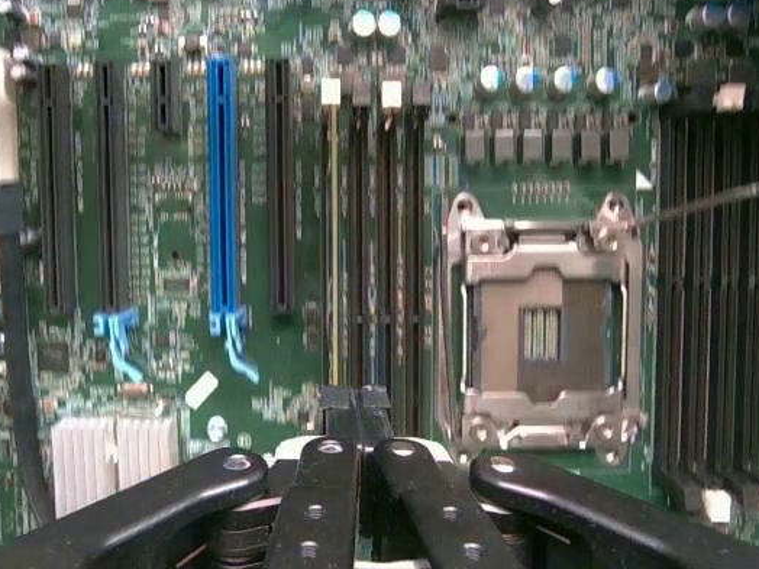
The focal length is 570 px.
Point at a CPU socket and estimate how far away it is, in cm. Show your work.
Location: (549, 309)
Endpoints: (542, 222), (546, 448)
Size in pixels = sqrt((546 - 542)^2 + (448 - 222)^2) = 226 px
Real size ≈ 8.4 cm
Depth = focal length * real size / size in pixels = 570 * 8.4 / 226 = 21.2 cm
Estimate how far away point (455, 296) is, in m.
0.210
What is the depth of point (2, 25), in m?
0.208
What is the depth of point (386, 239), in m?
0.210
